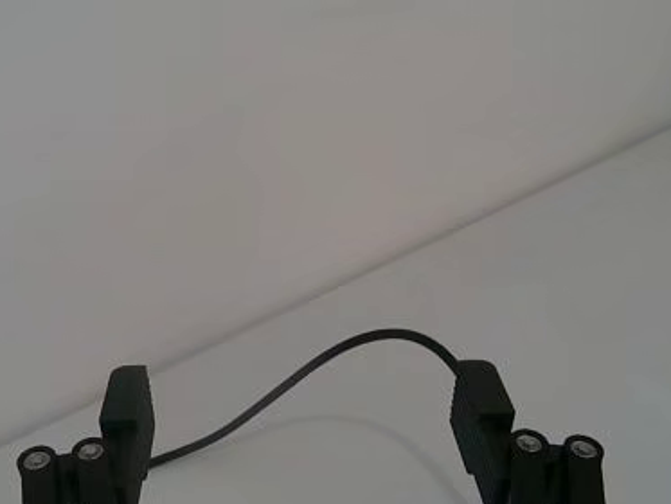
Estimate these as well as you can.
Operator: depth of the surface at <621, 278>
Robot: 0.461 m
Operator: does the camera sit more than 0.19 m from the surface at <306, 47>
Robot: Yes
Operator: nearer the camera? the surface at <526, 317> or the surface at <630, 105>
Robot: The surface at <526, 317>
Operator: In the actual world, the surface at <526, 317> is how far from the surface at <630, 105>?
Robot: 0.320 m
Operator: How much is the distance from the surface at <621, 278> to the surface at <44, 503>?
Robot: 0.407 m
